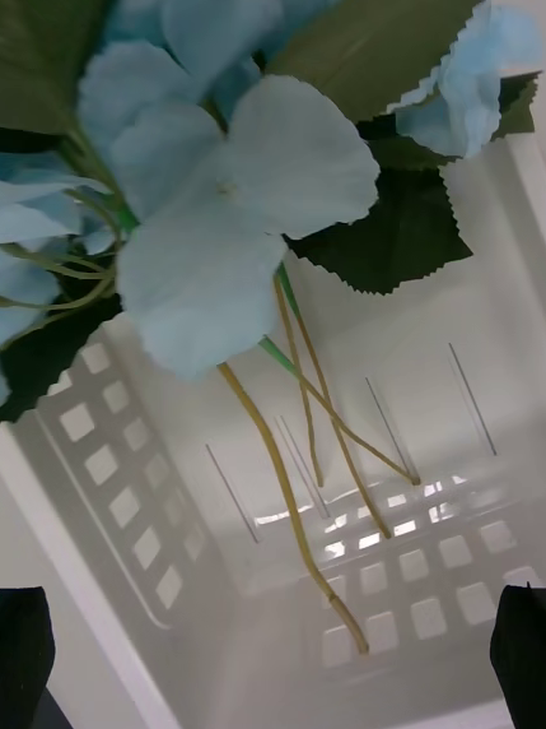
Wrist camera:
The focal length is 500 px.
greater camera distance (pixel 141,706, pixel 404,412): Pixel 404,412.
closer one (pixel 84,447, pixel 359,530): Pixel 84,447.
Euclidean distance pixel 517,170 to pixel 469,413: 134 millimeters.
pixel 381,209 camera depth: 226 millimeters.
